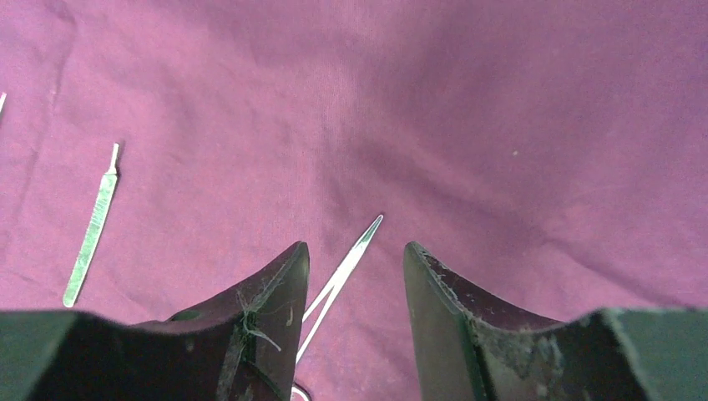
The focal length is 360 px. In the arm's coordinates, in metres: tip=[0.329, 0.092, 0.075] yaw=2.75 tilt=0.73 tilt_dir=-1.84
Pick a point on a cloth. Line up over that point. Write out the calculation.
Cloth: at (498, 120)
Where the gripper would land: (369, 217)
Gap right in the image ≈ 0.072 m
Gap up in the image ≈ 0.057 m
Image right, in the arm's axes = (cos(yaw), sin(yaw)) = (cos(2.75), sin(2.75)) = (-0.924, 0.382)
Image up, in the arm's axes = (-sin(yaw), cos(yaw)) = (-0.382, -0.924)
Move = gap right * image right + gap up * image up = 0.072 * (-0.924, 0.382) + 0.057 * (-0.382, -0.924) = (-0.088, -0.025) m
Target = tip + move = (0.329, 0.092) + (-0.088, -0.025) = (0.241, 0.067) m
Length of the move = sqrt((-0.088)^2 + (-0.025)^2) = 0.091 m
Lined up already (within 0.02 m)? 0.091 >= 0.02, so no
